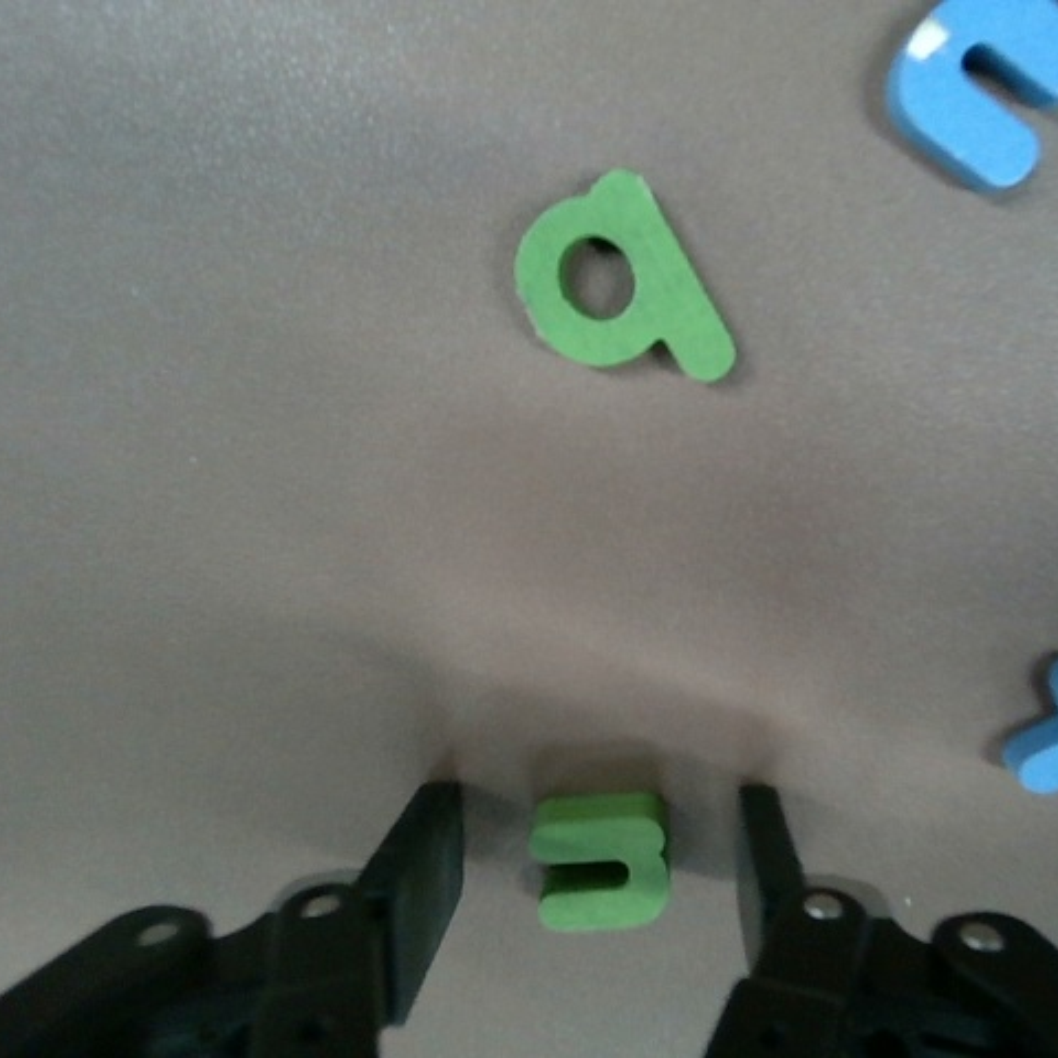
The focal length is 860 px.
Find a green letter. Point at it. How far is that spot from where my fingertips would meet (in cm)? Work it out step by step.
Where the fingertips would meet: pixel (597, 861), depth ≈ 16.4 cm
Green letter: pixel (671, 309), depth ≈ 12.2 cm
Ahead = object depth - fingertip depth = 12.2 - 16.4 = -4.2 cm
Right of the fingertips ≈ 1.3 cm
Down from the fingertips ≈ -9.5 cm
Total distance = √(ahead² + right² + down²) = √((-4.2)² + 1.3² + (-9.5)²) = 10.5 cm
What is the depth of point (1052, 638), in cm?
14.2
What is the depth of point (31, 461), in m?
0.132
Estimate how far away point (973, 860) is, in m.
0.154
